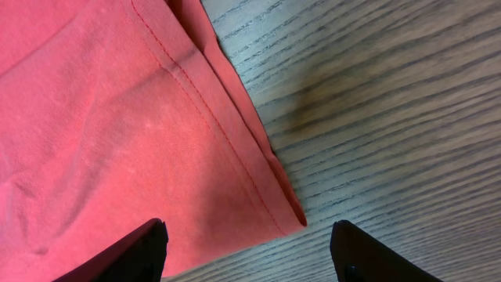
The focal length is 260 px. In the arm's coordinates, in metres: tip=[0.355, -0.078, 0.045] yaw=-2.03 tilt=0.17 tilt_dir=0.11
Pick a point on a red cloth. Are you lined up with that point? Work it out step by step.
Red cloth: at (135, 145)
Where the gripper would land: (256, 176)
Error right in the image ≈ -0.073 m
Error up in the image ≈ 0.015 m
Image right, in the arm's axes = (cos(yaw), sin(yaw)) = (cos(-2.03), sin(-2.03)) = (-0.443, -0.896)
Image up, in the arm's axes = (-sin(yaw), cos(yaw)) = (0.896, -0.443)
Move = error right * image right + error up * image up = -0.073 * (-0.443, -0.896) + 0.015 * (0.896, -0.443) = (0.046, 0.059) m
Goal = tip + move = (0.355, -0.078) + (0.046, 0.059) = (0.401, -0.019) m
Distance to move = sqrt(0.046^2 + 0.059^2) = 0.075 m
Lined up (within 0.02 m)? 0.075 >= 0.02, so no
